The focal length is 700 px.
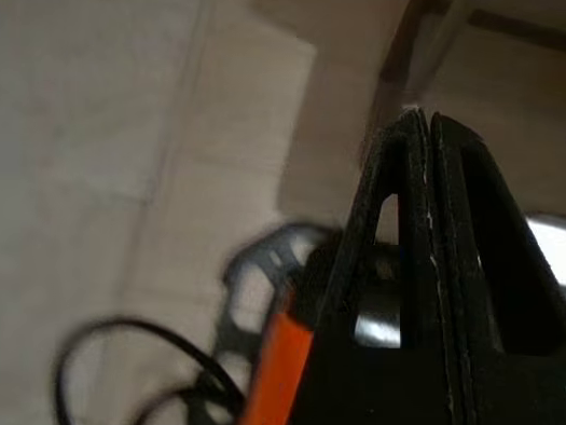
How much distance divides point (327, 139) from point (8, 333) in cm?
57.2

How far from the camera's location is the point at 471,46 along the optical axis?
123.6 centimetres

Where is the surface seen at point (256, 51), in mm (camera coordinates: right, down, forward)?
(-47, -273, 1180)

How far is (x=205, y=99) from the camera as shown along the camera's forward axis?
3.825 ft

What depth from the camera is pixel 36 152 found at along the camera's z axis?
1.157 metres

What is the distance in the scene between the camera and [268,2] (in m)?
1.199

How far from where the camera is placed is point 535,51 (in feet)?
4.066

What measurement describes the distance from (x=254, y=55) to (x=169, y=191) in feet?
0.875

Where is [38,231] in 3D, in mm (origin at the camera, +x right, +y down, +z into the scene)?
(-379, 27, 1142)

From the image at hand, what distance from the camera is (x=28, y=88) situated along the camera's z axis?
1.172 m

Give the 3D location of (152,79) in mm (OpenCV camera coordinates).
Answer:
(-215, -221, 1173)

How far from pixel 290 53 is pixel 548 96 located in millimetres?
477

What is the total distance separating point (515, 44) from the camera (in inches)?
48.89

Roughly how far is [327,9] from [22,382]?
0.766m

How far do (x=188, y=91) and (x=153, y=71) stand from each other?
0.217 ft

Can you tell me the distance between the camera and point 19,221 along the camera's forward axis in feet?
3.754

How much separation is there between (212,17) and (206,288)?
1.490 feet

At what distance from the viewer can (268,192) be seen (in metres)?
1.143
